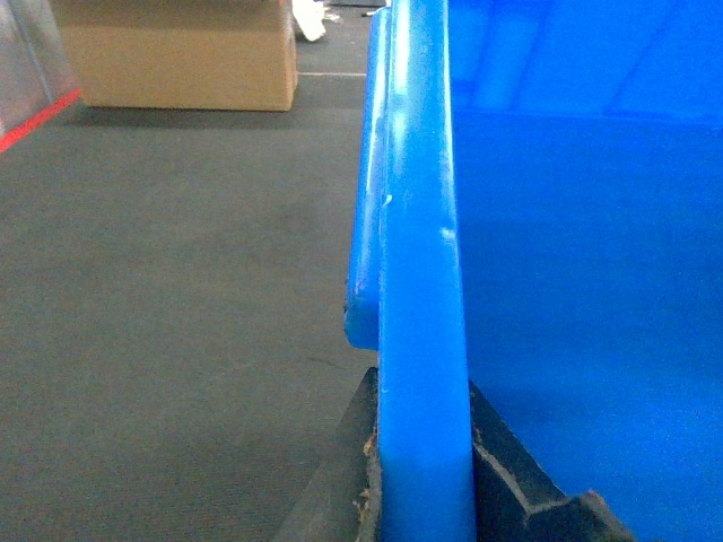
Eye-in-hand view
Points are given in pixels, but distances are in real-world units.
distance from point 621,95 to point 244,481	376 millimetres.
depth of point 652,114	297 millimetres.
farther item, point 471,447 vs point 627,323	Point 627,323.
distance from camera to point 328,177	777 millimetres.
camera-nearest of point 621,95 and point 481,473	Point 481,473.
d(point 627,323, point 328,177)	604 millimetres.
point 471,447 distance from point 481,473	4 millimetres.
